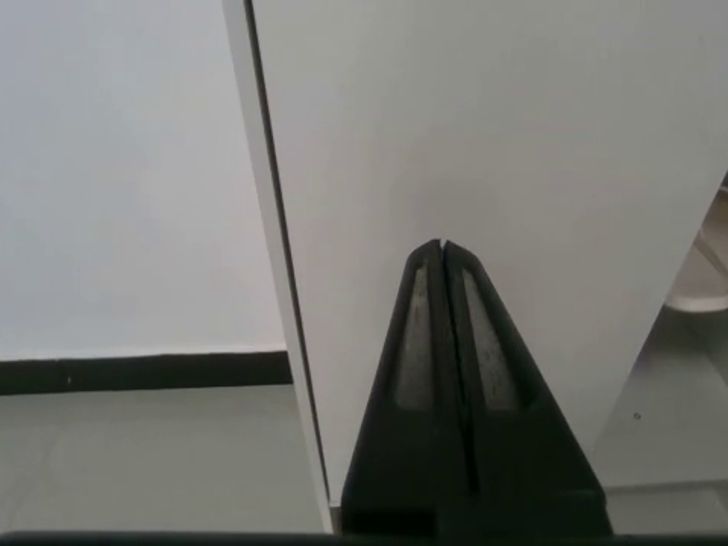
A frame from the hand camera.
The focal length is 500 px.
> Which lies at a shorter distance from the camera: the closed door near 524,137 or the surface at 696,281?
The closed door near 524,137.
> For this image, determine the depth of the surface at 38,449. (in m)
Approximately 0.701 m.
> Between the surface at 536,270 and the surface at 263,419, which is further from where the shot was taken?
The surface at 263,419.
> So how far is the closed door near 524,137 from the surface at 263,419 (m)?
Approximately 0.596 m.
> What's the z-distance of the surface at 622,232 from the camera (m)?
Approximately 0.263 m.
